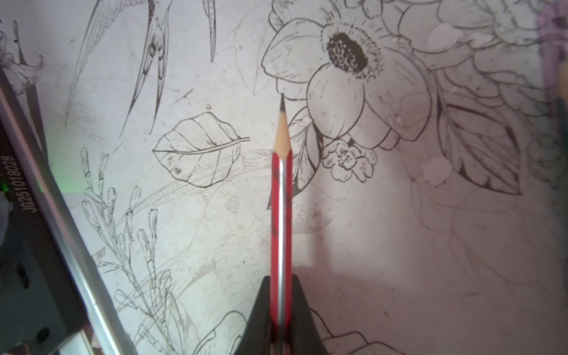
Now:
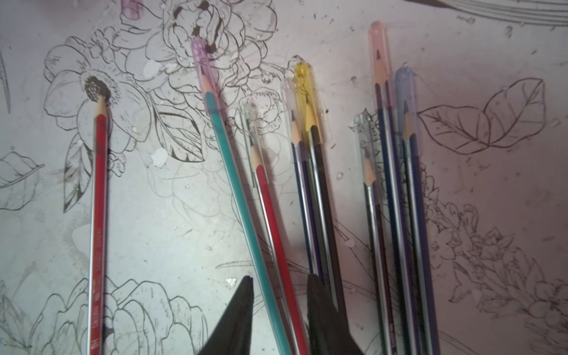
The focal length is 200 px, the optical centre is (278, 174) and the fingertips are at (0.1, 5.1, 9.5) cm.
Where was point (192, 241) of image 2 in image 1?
[476, 311]
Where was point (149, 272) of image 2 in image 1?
[389, 332]
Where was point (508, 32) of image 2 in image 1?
out of view
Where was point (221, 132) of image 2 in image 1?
out of view
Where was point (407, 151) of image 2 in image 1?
out of view
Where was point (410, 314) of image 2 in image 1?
out of view
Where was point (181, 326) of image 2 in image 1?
out of view
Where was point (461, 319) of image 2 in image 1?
out of view
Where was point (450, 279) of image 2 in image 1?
out of view
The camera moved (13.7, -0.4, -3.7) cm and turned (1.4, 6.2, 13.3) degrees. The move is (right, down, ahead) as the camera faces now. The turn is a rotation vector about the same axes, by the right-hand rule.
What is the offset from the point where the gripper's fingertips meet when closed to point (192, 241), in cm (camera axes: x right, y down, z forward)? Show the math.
In image 1: (476, 311)
Lens distortion: small
Corrected for the turn = (476, 311) rotated by (-1.4, -6.2, -13.3) degrees = (463, 261)
Shift in x = 463 − 192 = 271 px
Pixels from centre = 463 − 278 = 185 px
Depth = (focal length × move right − pixels from centre × move ahead) ÷ shift = (200 × 13.7 − 185 × (-3.7)) ÷ 271 = (2740 − (-684.5)) ÷ 271 = 3424.5 ÷ 271 = 12.6 cm
Right of the camera ≈ -5.4 cm
Down from the camera ≈ 4.0 cm
From the fingertips = (right, down, depth) − fingertips = (-5.4, 4.0, 12.6) − (0.1, 5.1, 9.5) = (-5.5, -1.1, 3.1) cm
If I closed now, would that point be between the fingertips? no
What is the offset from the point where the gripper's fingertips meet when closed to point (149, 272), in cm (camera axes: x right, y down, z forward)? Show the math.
In image 1: (389, 332)
Lens distortion: small
Corrected for the turn = (389, 332) rotated by (-1.4, -6.2, -13.3) degrees = (396, 304)
Shift in x = 396 − 149 = 247 px
Pixels from centre = 396 − 278 = 118 px
Depth = (focal length × move right − pixels from centre × move ahead) ÷ shift = (200 × 13.7 − 118 × (-3.7)) ÷ 247 = (2740 − (-436.6)) ÷ 247 = 3176.6 ÷ 247 = 12.9 cm
Right of the camera ≈ -8.4 cm
Down from the camera ≈ 5.9 cm
From the fingertips = (right, down, depth) − fingertips = (-8.4, 5.9, 12.9) − (0.1, 5.1, 9.5) = (-8.5, 0.8, 3.4) cm
If I closed now, would that point be between the fingertips? no
